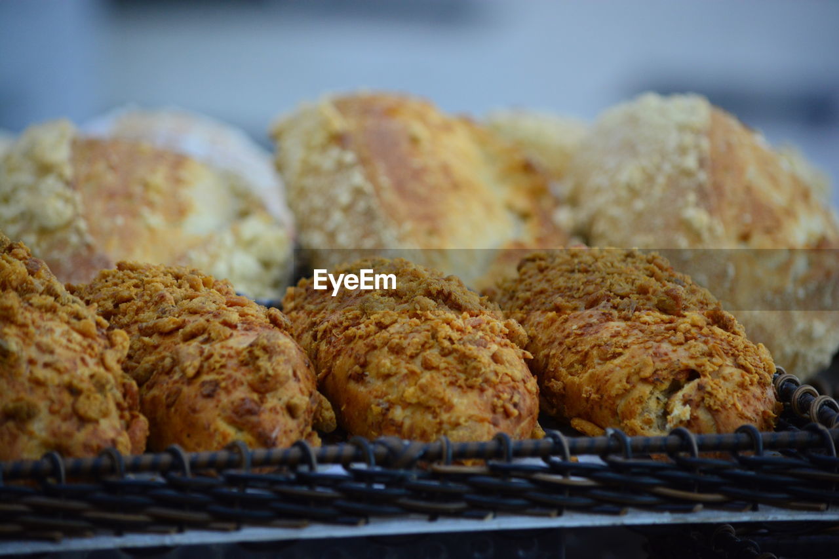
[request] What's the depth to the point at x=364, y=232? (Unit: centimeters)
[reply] 55.4
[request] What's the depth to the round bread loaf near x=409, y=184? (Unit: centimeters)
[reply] 56.5
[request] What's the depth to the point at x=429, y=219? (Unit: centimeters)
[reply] 55.3
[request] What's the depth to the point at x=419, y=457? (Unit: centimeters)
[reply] 35.5
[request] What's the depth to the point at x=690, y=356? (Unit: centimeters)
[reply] 38.5
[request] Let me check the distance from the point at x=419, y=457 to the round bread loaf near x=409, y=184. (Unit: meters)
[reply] 0.234
